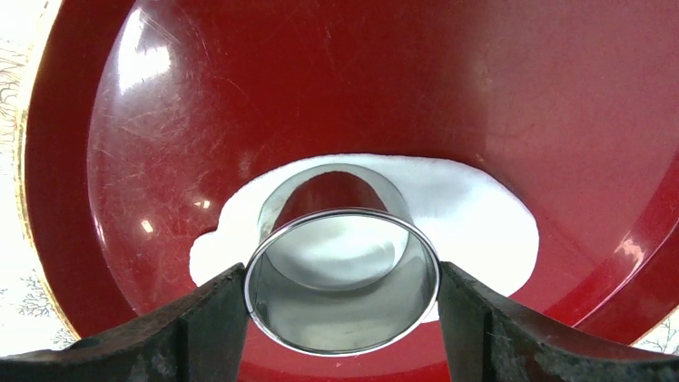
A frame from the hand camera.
<question>Does the TCP fall short of the red plate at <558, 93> after 120 mm along its heading? Answer in JSON.</question>
<answer>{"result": false}</answer>
<question>how far ahead of the gripper tips is the white dough at <476, 221> along its axis
Answer in mm. Answer in JSON.</question>
<answer>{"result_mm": 25}</answer>
<question>What left-right shift would put the TCP in line with the white dough at <476, 221>, in mm? Answer in JSON. Positive means left.</question>
<answer>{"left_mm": -56}</answer>
<question>Tell me the sideways distance I'd have to cover to line up with the red plate. Answer in mm. Answer in JSON. Positive means left.</question>
<answer>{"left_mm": -85}</answer>
